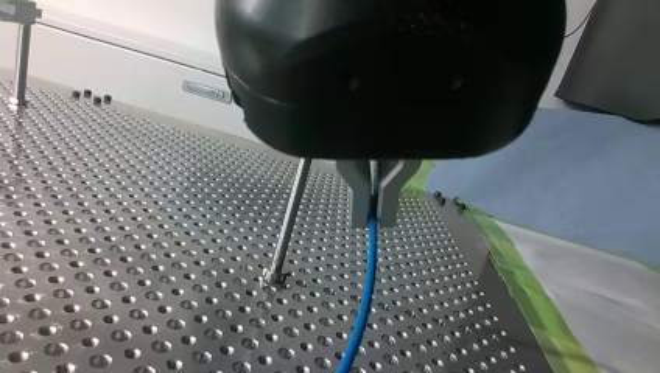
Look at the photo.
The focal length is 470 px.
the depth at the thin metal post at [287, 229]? about 31.5 centimetres
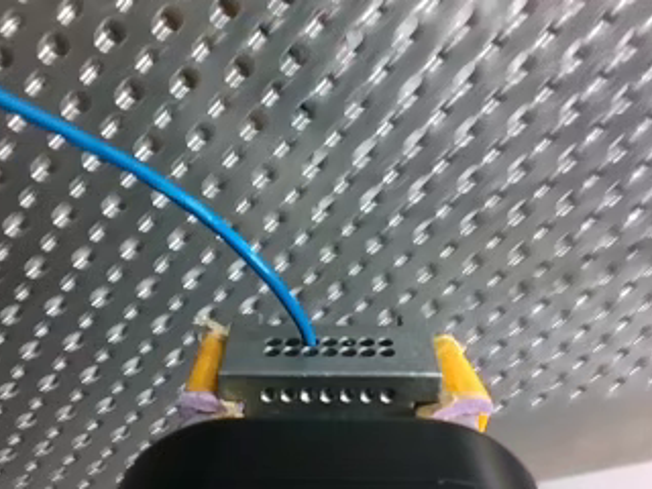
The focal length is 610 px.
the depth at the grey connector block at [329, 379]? about 12.4 centimetres
